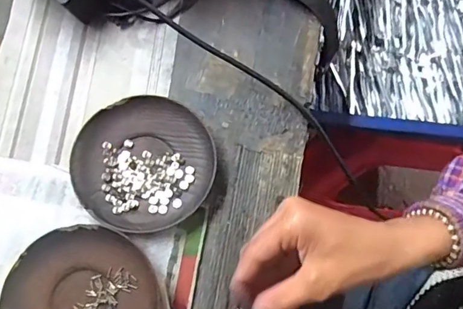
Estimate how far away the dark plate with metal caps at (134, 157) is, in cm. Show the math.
Endpoints: (69, 165), (217, 165)
Physical span: about 12.5 cm
Span in the image = 217 - 69 = 148 px
Focal length: about 450 px
Depth = focal length * physical span / span in the image = 450 * 12.5 / 148 = 38.0 cm
